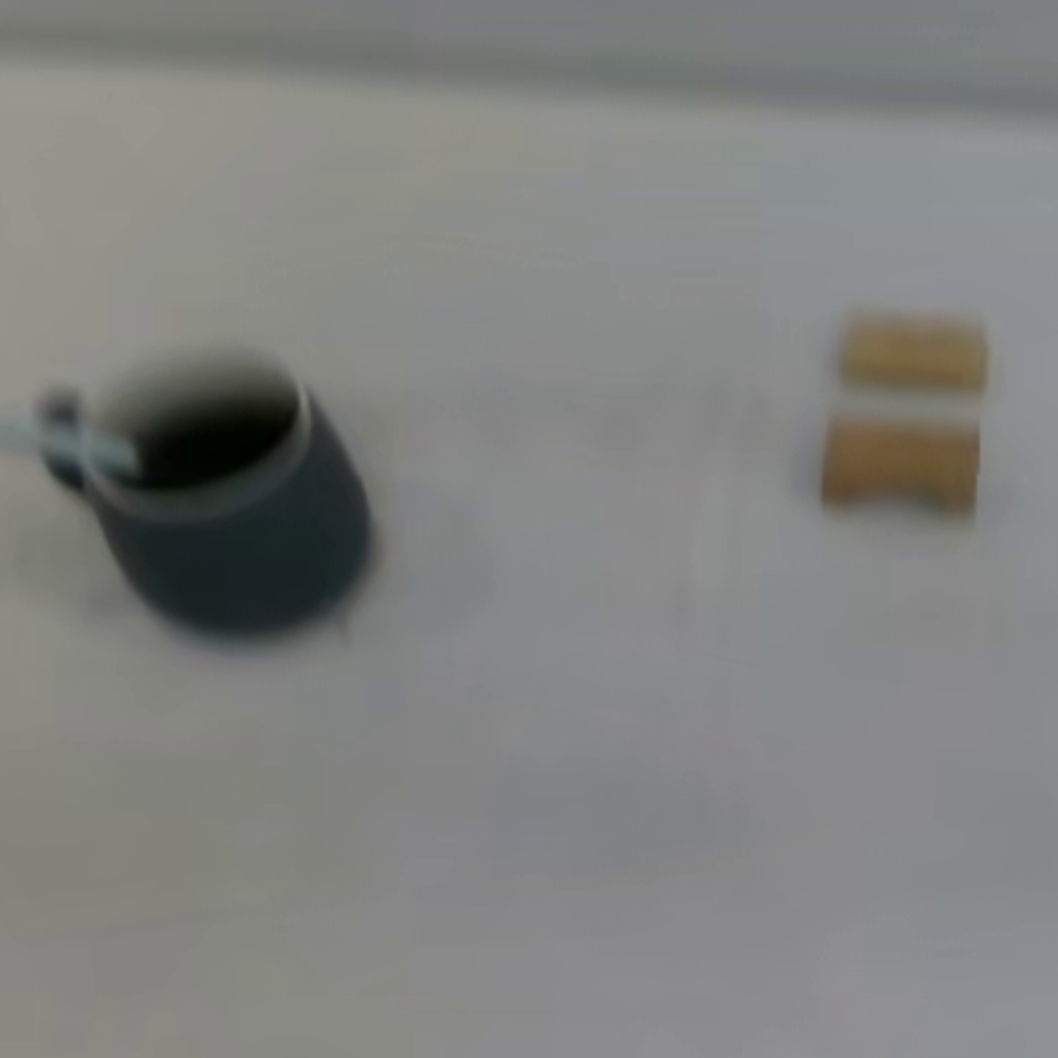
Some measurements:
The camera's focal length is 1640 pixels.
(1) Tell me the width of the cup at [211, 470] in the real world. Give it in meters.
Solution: It's about 0.111 m across.
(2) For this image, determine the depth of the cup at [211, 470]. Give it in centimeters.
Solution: 60.5 cm from the camera.
